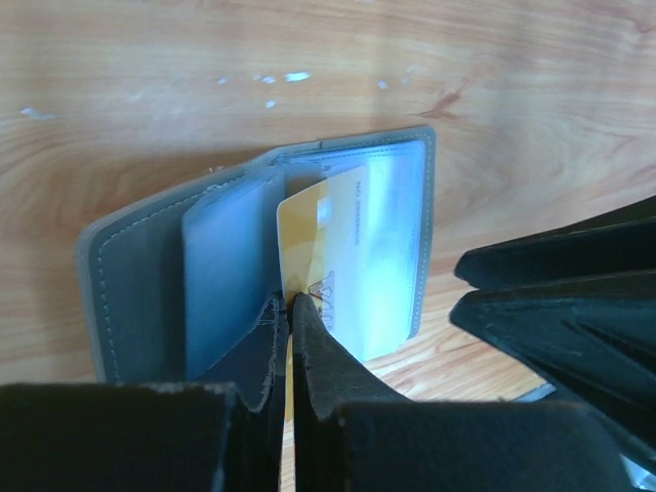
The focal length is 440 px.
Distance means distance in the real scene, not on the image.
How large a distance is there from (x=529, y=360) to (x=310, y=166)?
0.331 feet

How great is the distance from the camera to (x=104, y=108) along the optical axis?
4.60 inches

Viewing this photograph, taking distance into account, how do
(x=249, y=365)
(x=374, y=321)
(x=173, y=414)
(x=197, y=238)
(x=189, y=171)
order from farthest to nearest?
(x=374, y=321) → (x=189, y=171) → (x=197, y=238) → (x=249, y=365) → (x=173, y=414)

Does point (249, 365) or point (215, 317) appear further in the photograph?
point (215, 317)

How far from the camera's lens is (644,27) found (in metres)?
0.27

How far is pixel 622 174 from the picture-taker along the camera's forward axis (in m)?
0.31

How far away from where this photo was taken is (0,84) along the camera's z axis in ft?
0.33

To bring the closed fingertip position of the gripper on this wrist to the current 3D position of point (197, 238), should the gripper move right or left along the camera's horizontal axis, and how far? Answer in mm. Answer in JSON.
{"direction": "left", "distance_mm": 20}

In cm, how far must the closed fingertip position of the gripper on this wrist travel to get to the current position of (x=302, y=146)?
5.5

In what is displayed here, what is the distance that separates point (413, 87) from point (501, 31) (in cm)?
5.5

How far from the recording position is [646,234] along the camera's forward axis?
0.512 feet

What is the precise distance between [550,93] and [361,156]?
130mm

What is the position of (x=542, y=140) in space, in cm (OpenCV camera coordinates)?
(11.3, -5.6, 24.3)

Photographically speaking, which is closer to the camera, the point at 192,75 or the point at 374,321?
the point at 192,75

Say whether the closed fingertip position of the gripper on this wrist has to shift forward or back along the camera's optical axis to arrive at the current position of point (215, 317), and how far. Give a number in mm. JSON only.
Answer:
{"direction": "back", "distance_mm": 27}

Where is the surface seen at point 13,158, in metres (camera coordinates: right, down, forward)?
(-0.081, -0.023, 0.108)

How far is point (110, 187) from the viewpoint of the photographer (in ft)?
0.41

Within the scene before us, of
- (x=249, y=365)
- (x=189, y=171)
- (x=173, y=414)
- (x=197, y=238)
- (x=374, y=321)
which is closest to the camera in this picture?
(x=173, y=414)

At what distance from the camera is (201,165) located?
0.454 feet

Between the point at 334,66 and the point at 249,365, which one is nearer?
the point at 249,365

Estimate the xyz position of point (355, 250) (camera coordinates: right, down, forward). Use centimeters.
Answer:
(1.0, 0.2, 17.3)

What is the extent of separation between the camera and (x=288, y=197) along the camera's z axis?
5.52 inches

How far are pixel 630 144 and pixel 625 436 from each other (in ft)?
0.74

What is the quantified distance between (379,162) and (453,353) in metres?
0.14

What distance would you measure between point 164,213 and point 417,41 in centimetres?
11.7

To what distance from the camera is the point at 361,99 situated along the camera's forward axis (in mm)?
167

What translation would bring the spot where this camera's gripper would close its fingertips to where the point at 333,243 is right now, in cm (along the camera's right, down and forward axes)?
(1.5, -2.0, 1.3)
